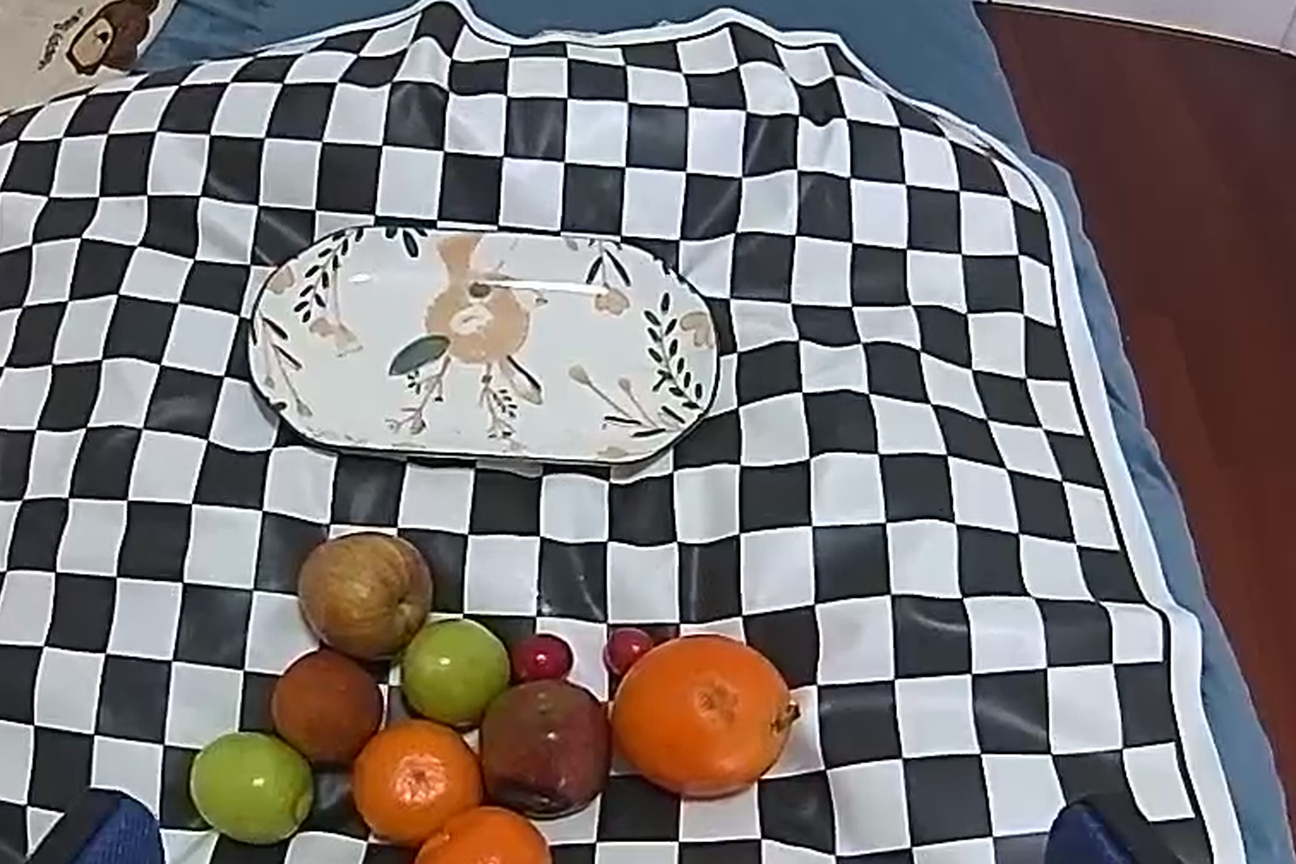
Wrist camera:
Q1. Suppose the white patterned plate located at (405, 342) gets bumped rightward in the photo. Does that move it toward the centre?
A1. yes

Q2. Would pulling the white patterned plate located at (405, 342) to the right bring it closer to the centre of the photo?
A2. yes

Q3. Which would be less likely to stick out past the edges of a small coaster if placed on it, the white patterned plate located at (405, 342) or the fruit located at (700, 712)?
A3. the fruit

